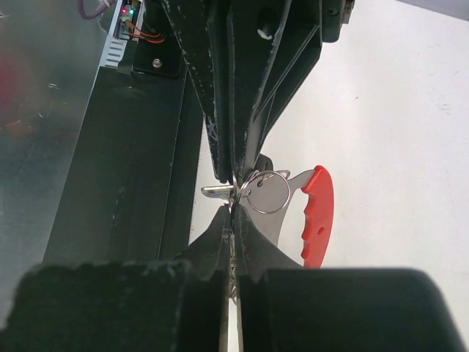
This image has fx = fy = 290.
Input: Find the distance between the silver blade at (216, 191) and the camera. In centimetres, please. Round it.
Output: ~15 cm
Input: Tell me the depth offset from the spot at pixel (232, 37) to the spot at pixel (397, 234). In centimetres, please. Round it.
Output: ~35 cm
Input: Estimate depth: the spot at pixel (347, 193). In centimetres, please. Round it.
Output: ~45 cm
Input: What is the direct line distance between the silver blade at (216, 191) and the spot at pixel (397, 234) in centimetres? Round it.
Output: ~40 cm
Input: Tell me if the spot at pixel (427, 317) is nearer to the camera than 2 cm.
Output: no
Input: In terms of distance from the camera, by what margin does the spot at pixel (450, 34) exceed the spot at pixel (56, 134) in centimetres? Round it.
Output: ~27 cm
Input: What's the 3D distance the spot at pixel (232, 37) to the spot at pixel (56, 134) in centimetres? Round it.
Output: ~36 cm
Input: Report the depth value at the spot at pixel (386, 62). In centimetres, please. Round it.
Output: ~57 cm
